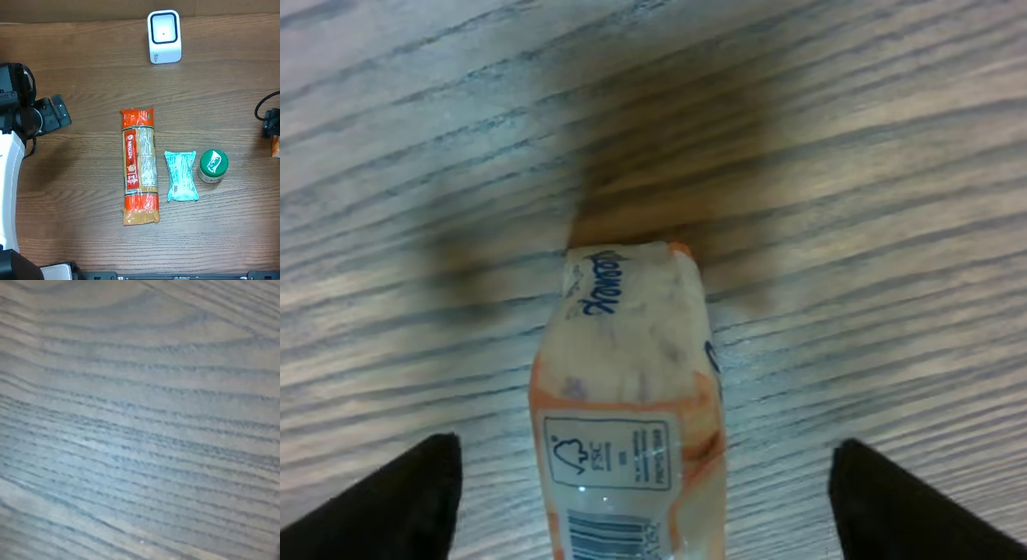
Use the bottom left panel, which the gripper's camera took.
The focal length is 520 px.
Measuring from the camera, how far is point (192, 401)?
294 millimetres

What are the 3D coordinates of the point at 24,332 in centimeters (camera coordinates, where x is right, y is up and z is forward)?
(-5.9, 4.5, 26.7)

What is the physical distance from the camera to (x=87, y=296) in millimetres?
280

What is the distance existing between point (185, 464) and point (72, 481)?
0.204 feet

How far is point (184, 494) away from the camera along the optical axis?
0.941 feet

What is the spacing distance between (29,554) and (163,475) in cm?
8.2

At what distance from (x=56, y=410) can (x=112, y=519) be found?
6.4 cm

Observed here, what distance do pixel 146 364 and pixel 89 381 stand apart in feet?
0.11

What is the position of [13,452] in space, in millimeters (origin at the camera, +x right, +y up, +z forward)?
(-64, -16, 258)

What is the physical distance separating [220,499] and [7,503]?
0.12 m

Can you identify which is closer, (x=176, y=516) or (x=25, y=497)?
(x=25, y=497)

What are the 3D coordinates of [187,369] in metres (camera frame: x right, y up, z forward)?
(0.023, 0.026, 0.295)

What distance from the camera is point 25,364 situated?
0.870 ft

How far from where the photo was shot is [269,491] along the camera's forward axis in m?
0.30

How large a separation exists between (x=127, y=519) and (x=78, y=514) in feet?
0.09

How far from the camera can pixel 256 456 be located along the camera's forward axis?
0.30 meters

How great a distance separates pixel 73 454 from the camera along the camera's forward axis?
26.8cm

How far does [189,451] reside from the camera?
0.29 m

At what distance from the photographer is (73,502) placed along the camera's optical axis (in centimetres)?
26.6
